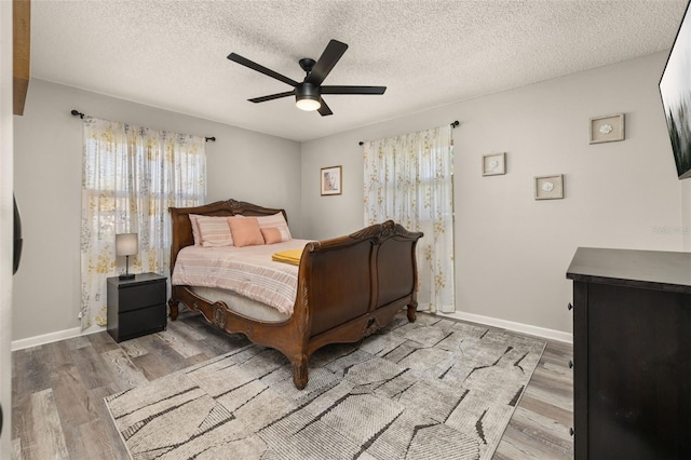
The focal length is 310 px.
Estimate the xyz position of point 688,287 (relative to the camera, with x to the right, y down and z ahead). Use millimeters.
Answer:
(986, 166, 880)

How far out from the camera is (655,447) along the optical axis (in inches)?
39.5

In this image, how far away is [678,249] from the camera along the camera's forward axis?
2.49 m

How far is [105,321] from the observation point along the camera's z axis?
3.29 metres

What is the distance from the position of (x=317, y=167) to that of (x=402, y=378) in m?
3.76

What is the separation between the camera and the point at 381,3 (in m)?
1.99

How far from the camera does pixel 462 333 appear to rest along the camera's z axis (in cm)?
319

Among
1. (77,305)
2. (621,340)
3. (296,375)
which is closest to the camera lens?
(621,340)

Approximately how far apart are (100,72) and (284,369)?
318 cm

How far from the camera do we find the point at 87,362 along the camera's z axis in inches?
101

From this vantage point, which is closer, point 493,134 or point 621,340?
point 621,340

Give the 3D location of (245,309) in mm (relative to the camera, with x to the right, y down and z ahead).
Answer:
(-861, 684, 2637)

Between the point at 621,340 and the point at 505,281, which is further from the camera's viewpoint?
the point at 505,281

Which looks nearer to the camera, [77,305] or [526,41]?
[526,41]

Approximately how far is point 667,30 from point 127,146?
16.5 feet

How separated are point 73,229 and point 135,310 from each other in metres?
1.07

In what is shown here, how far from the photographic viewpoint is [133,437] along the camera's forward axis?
5.57 feet

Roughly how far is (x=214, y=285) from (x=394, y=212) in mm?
2420

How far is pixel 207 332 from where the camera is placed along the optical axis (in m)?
3.26

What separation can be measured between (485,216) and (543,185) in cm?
64

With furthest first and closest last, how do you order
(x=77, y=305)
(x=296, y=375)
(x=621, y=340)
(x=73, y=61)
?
1. (x=77, y=305)
2. (x=73, y=61)
3. (x=296, y=375)
4. (x=621, y=340)

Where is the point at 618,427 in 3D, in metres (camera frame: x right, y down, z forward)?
(0.94, 0.68, 1.05)

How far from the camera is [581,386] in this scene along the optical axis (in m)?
1.11
